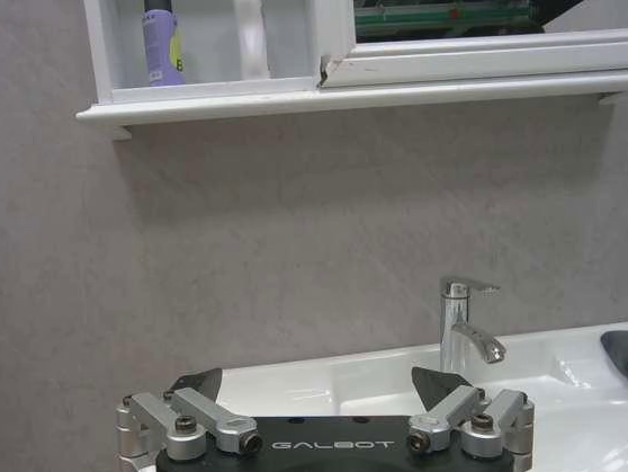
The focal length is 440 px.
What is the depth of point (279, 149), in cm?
66.1
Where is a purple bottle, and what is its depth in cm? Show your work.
Position in the image: (164, 62)
Edges: (145, 44), (178, 40)
Apparent size = sqrt((178 - 145)**2 + (44 - 40)**2) = 33 px
Physical size ~ 4.0 cm
Depth = focal length * physical size / apparent size = 440 * 4.0 / 33 = 53.3 cm
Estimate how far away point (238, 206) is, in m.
0.667
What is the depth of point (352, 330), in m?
0.712
